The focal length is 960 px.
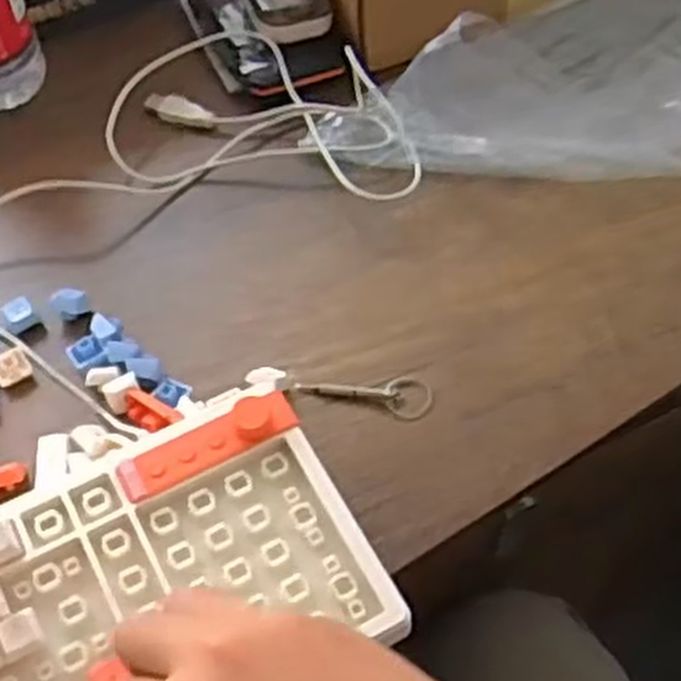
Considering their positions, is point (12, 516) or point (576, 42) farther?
point (576, 42)

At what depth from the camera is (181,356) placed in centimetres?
52.7

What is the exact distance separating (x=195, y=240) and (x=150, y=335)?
7.9 centimetres

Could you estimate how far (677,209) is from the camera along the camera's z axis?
0.578m

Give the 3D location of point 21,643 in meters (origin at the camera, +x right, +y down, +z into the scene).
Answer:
(-0.136, 0.129, 0.399)

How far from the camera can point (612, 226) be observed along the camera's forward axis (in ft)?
1.831

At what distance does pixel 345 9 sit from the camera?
2.076 feet

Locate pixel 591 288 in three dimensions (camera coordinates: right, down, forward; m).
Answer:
(0.139, -0.028, 0.534)

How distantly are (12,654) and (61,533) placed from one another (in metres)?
0.057

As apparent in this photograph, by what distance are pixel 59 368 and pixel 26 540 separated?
0.414ft

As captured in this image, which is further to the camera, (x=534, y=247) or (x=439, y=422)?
(x=534, y=247)

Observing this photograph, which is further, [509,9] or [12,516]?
[509,9]

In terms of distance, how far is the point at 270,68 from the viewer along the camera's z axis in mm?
639

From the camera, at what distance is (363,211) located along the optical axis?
0.583 metres

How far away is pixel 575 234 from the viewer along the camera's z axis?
558 millimetres

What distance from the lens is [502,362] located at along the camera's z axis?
0.515 meters

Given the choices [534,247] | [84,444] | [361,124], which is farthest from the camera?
[361,124]

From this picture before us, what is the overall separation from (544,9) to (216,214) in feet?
0.909

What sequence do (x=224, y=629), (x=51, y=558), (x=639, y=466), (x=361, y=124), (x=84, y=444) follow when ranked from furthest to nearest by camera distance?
(x=639, y=466) > (x=361, y=124) > (x=84, y=444) > (x=51, y=558) > (x=224, y=629)

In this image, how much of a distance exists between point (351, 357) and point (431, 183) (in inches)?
5.68

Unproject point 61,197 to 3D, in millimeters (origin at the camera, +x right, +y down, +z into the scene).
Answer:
(-175, -90, 602)

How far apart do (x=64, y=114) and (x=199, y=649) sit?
1.502 feet

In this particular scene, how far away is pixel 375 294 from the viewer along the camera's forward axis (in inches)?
21.20
